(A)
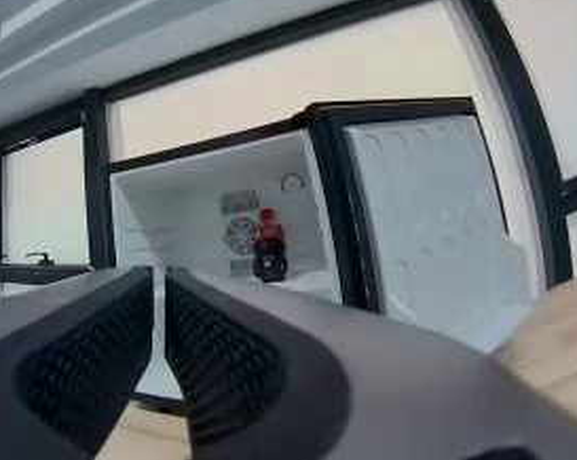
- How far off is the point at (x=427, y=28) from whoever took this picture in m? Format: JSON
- {"result_m": 1.103}
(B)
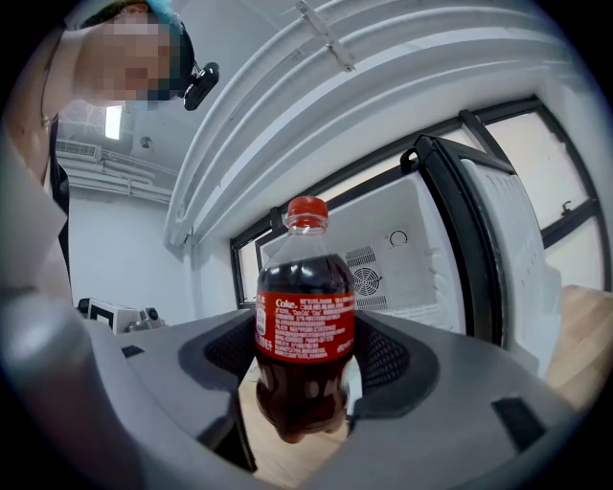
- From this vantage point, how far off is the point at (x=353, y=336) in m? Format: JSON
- {"result_m": 0.078}
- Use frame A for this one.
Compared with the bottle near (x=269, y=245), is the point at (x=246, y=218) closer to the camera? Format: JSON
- {"result": false}
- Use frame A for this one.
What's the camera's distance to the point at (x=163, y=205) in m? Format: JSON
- {"result_m": 0.707}
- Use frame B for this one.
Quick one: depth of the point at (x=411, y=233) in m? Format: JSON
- {"result_m": 0.335}
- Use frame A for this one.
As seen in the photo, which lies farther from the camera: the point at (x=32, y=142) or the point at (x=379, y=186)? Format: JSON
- {"result": "point at (x=32, y=142)"}
